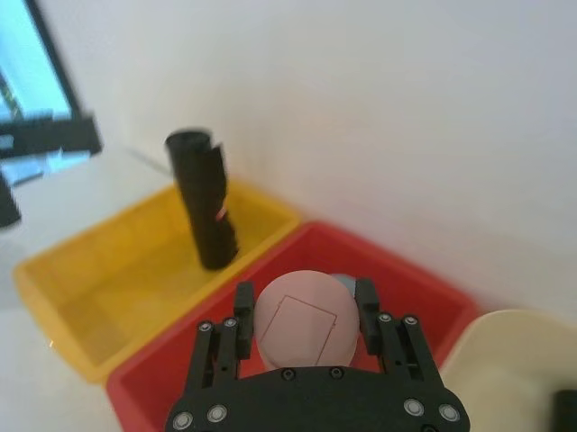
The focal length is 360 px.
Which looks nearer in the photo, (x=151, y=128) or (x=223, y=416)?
(x=223, y=416)

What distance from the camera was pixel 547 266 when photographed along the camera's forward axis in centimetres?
26.8

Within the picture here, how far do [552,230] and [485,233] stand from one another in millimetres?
49

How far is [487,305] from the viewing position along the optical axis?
327 millimetres

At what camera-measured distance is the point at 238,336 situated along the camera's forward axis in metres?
0.14

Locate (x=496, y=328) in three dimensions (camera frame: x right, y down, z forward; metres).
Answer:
(0.156, 0.086, 0.265)

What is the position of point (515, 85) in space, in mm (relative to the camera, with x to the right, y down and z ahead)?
(143, -83, 223)

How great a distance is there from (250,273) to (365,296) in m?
0.18

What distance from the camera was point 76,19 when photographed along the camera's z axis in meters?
0.59

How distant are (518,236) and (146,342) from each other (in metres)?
0.29

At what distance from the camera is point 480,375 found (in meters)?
0.28

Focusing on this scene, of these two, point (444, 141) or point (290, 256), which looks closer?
point (444, 141)

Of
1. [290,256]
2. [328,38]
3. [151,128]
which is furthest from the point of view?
[151,128]

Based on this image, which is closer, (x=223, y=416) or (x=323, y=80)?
(x=223, y=416)

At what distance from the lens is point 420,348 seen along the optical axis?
0.14 metres

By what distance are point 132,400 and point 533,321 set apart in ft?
0.93

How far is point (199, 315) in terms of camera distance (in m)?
0.28

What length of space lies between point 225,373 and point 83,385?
0.26m

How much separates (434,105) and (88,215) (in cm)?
45.6

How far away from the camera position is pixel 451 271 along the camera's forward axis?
13.24 inches

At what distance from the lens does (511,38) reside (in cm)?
21.2

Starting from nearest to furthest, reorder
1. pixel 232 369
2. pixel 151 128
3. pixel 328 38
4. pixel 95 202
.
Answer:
pixel 232 369 → pixel 328 38 → pixel 95 202 → pixel 151 128

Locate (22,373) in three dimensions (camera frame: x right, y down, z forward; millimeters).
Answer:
(-243, 143, 318)
